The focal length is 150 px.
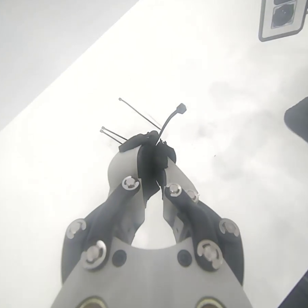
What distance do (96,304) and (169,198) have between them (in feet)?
0.171

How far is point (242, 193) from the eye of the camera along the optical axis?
27.6 centimetres

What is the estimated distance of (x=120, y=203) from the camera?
8.1cm

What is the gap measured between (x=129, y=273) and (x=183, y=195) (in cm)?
4.5

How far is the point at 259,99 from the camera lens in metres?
0.298

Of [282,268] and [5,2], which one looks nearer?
[282,268]

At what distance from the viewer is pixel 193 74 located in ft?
1.039

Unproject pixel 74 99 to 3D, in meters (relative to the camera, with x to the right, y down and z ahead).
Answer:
(-0.174, -0.121, 0.333)

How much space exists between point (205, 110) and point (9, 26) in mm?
1771

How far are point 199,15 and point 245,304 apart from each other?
466 mm

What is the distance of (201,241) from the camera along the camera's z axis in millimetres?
64

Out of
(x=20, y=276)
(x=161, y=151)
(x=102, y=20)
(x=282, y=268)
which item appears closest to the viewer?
(x=161, y=151)

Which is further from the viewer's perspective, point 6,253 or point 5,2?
point 5,2

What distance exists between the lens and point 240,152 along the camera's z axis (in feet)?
0.940

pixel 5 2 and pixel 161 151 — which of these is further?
pixel 5 2

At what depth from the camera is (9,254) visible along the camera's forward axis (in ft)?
0.974

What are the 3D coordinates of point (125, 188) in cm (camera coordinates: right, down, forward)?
(-1.7, 2.0, 8.9)

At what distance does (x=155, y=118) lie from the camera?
1.018ft

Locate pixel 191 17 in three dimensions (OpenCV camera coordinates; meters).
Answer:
(0.085, -0.309, 0.335)

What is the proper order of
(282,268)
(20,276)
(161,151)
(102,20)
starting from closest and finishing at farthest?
(161,151) < (282,268) < (20,276) < (102,20)

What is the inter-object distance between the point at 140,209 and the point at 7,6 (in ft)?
6.662

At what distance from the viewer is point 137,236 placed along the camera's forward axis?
281 millimetres

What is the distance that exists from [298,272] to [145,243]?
0.843 ft
